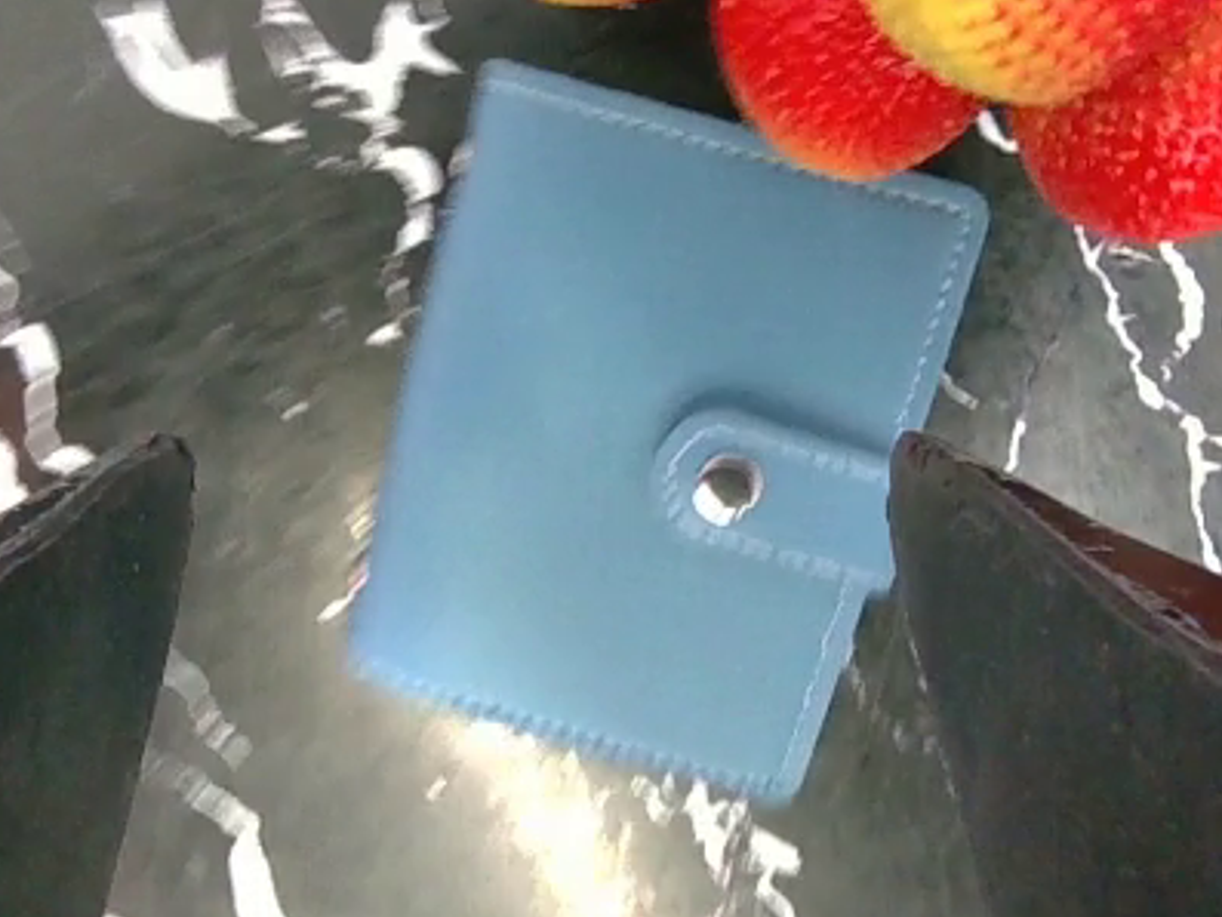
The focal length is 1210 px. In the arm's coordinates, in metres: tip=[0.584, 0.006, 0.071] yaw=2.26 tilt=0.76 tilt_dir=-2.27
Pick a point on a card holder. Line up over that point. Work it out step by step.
Card holder: pixel (684, 336)
Where the gripper would land: (591, 409)
Offset right in the picture: about 0.015 m
Offset up in the picture: about 0.011 m
Picture right, in the arm's axes = (cos(yaw), sin(yaw)) = (cos(2.26), sin(2.26)) = (-0.636, 0.772)
Picture up, in the arm's axes = (-sin(yaw), cos(yaw)) = (-0.772, -0.636)
Move = offset right * picture right + offset up * picture up = 0.015 * (-0.636, 0.772) + 0.011 * (-0.772, -0.636) = (-0.018, 0.005) m
Goal = tip + move = (0.584, 0.006) + (-0.018, 0.005) = (0.566, 0.011) m
Distance to move = sqrt((-0.018)^2 + 0.005^2) = 0.019 m
Lined up before the move (within 0.02 m)? 0.019 < 0.02, so yes
